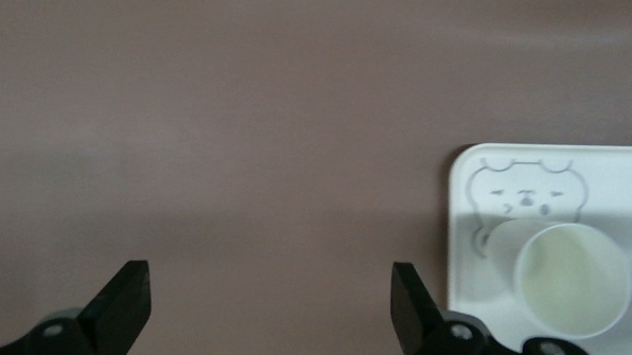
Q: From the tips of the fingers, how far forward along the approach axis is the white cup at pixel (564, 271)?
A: 18.2cm
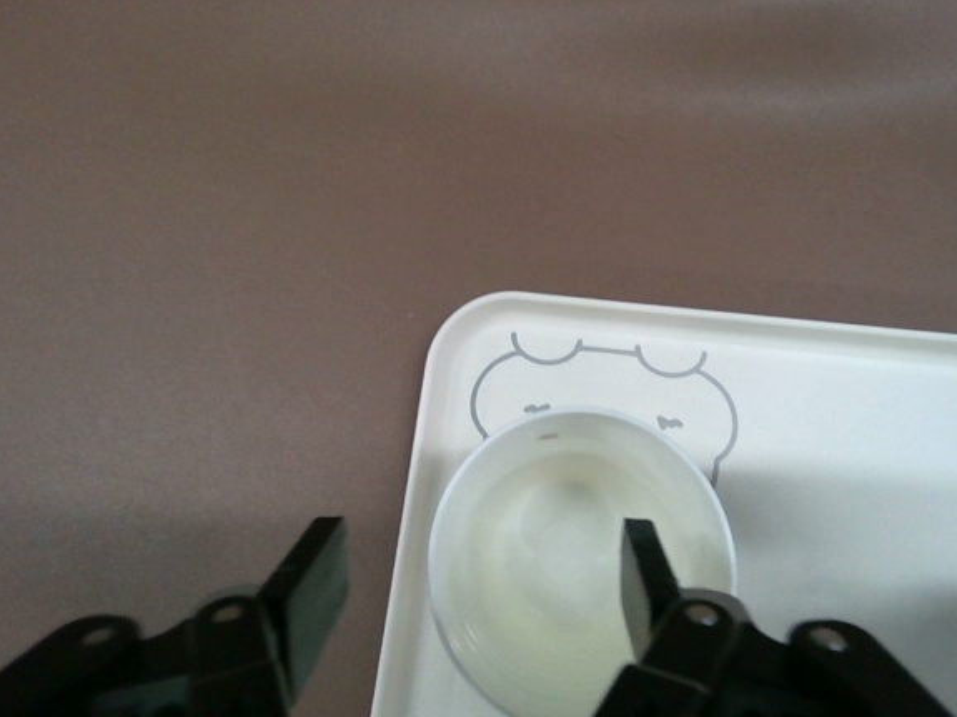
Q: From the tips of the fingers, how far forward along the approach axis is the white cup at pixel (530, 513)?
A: 2.0cm
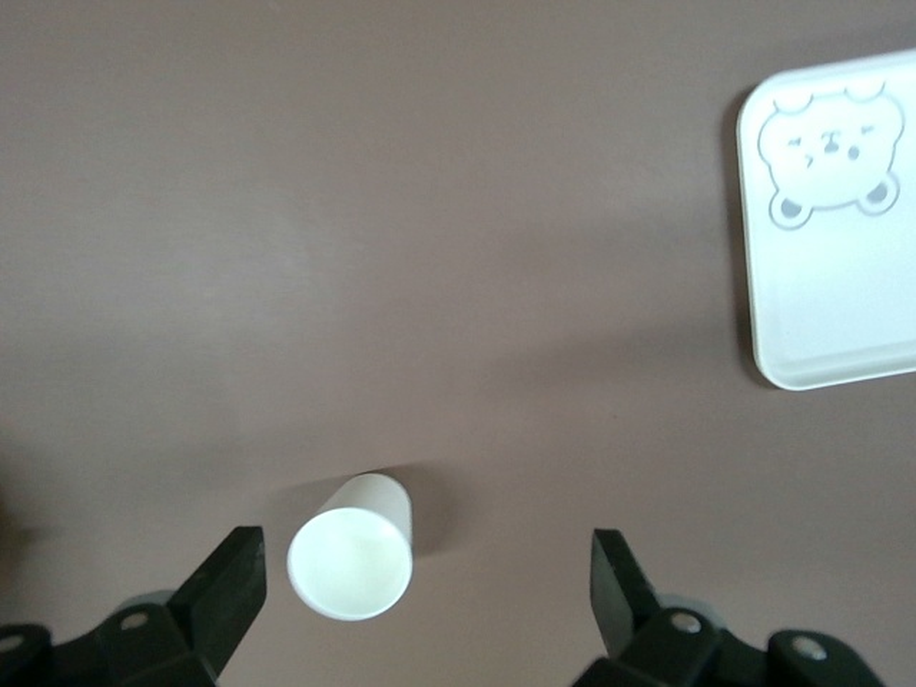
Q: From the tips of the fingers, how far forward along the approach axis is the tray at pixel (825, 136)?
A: 23.7cm
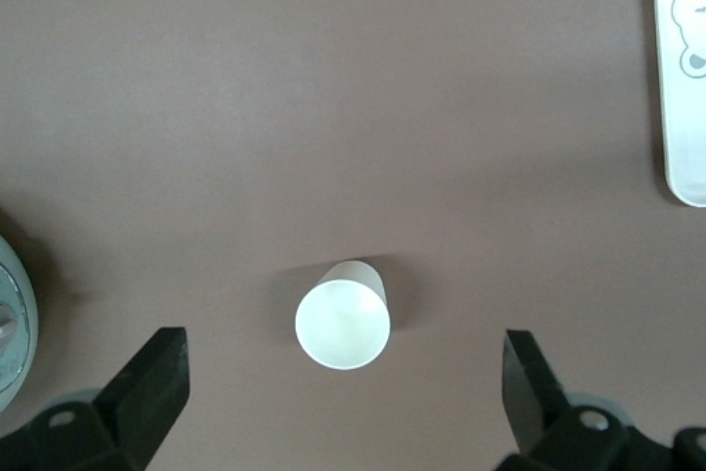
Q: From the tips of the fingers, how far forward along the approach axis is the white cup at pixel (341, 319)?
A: 27.1cm
